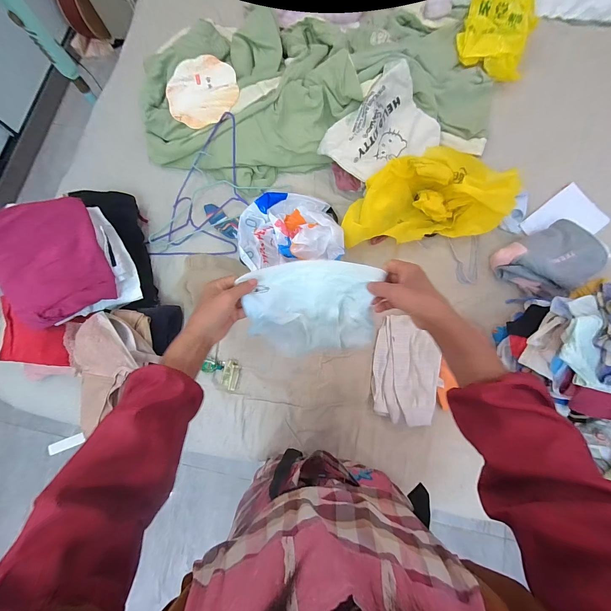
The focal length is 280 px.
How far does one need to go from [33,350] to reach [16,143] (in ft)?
5.85

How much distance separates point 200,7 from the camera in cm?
106.7

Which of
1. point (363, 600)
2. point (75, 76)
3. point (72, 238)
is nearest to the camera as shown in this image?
point (363, 600)

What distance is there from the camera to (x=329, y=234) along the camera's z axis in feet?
2.24

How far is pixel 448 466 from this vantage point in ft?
2.03

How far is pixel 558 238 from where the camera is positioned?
685 mm

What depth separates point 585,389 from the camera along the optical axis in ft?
1.71

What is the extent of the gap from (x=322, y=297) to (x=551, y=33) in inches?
53.55

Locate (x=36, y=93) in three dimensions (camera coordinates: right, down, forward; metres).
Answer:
(-1.581, -1.248, 1.632)

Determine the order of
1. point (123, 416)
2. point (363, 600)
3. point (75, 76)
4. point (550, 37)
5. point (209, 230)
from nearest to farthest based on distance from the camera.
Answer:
point (363, 600), point (123, 416), point (209, 230), point (550, 37), point (75, 76)

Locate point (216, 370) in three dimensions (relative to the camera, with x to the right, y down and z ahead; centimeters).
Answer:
(-22.9, 16.7, 71.5)

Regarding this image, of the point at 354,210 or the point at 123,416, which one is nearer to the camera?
the point at 123,416

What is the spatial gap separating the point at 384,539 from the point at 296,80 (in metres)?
1.02

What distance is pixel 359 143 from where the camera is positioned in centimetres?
74.1

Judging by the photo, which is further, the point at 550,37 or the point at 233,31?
the point at 550,37

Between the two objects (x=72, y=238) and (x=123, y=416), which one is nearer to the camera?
(x=123, y=416)

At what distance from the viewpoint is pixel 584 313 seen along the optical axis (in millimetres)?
493

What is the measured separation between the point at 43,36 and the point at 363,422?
182.6 centimetres

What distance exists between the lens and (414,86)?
2.603 feet

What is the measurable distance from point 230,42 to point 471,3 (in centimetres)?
78.4

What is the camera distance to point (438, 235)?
773 millimetres

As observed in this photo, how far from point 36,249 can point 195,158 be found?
0.44 metres

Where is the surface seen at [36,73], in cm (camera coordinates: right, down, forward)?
(-154.3, -133.5, 159.4)
